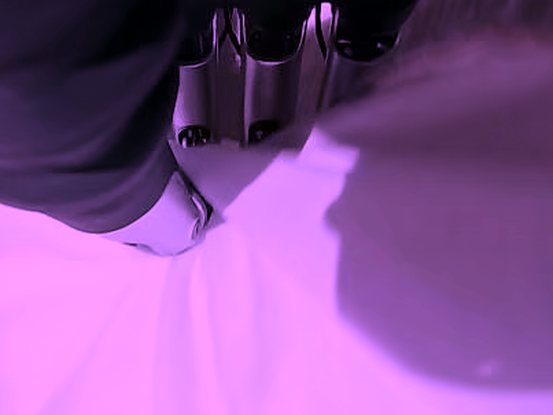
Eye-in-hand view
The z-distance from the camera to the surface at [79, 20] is 7.1 centimeters.
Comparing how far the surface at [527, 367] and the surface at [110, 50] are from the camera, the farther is the surface at [527, 367].
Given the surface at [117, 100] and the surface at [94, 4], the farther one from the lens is the surface at [117, 100].
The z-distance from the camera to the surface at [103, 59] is 8.1 centimeters.
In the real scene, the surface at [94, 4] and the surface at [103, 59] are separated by 1.1 centimeters, point to point.
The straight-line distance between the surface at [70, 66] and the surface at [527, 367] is 14.9 centimeters.
